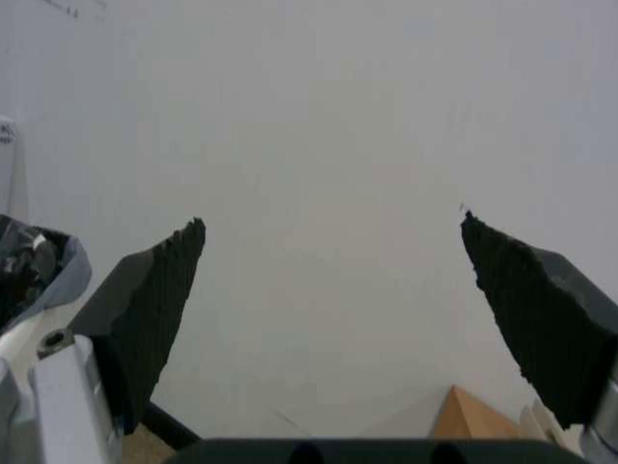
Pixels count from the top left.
Please compare the wall located at x=321, y=127 and the spot at x=52, y=121 and say which is nearer to the camera.
A: the wall located at x=321, y=127
B: the spot at x=52, y=121
A
please estimate depth for the spot at x=488, y=16
A: 83 cm
B: 54 cm
C: 35 cm
D: 129 cm
B
In three-dimensional space, how far apart are the spot at x=52, y=121 and the wall located at x=321, y=127?
A: 36 cm
B: 205 cm
C: 115 cm
D: 65 cm
D
Quick one: depth of the spot at x=515, y=61?
A: 53 cm
B: 26 cm
A
What's the range from the camera to the spot at x=506, y=399?
A: 61 cm
B: 130 cm
A
